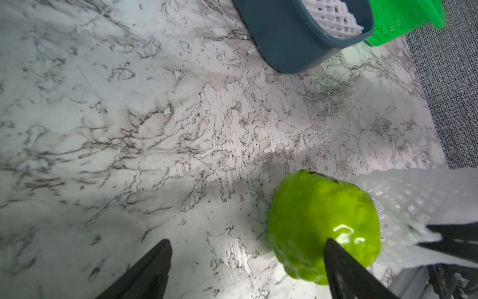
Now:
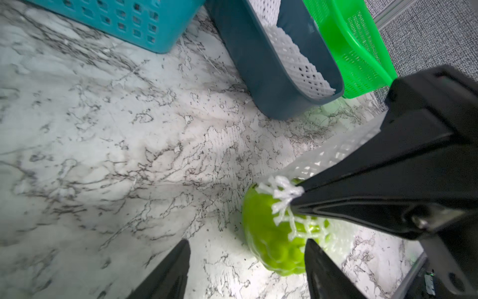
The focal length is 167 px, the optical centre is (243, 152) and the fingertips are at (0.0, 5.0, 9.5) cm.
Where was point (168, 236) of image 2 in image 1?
[165, 209]
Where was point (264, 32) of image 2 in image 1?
out of view
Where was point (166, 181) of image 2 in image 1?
[157, 149]
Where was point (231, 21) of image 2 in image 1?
out of view
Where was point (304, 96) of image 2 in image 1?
[322, 42]
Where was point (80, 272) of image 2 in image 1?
[66, 249]
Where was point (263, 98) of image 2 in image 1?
[271, 47]
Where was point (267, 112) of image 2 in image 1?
[276, 65]
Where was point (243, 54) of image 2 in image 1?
out of view
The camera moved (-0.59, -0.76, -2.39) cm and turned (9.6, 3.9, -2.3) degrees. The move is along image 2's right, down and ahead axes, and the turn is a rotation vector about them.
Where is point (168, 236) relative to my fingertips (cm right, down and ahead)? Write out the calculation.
Same point in image 1: (165, 209)
Lens distortion: small
Corrected for the turn = (165, 209) rotated by (-9.6, -3.9, 2.3) degrees = (141, 241)
Shift in x = 141 − 168 = -27 px
Pixels from centre = 141 − 243 = -102 px
Depth = (focal length × move right − pixels from centre × move ahead) / shift = (167 × (-0.59) − (-102) × (-2.39)) / (-27) = (-98.53 − 243.78) / (-27) = -342.31 / (-27) = 12.7 cm
Right of the camera ≈ -5.7 cm
Down from the camera ≈ 6.0 cm
Offset = (right, down, depth) − fingertips = (-5.7, 6.0, 12.7) − (0.0, 5.0, 9.5) = (-5.7, 1.0, 3.2) cm
Between the fingers? no
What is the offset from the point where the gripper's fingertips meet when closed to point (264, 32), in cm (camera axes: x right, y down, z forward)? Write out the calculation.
Same point in image 1: out of view, so can't triangulate
Estimated depth ≈ 17.0 cm
Right of the camera ≈ 2.1 cm
Down from the camera ≈ -11.5 cm
Offset = (right, down, depth) − fingertips = (2.1, -11.5, 17.0) − (0.0, 5.0, 9.5) = (2.1, -16.5, 7.5) cm
Between the fingers? no
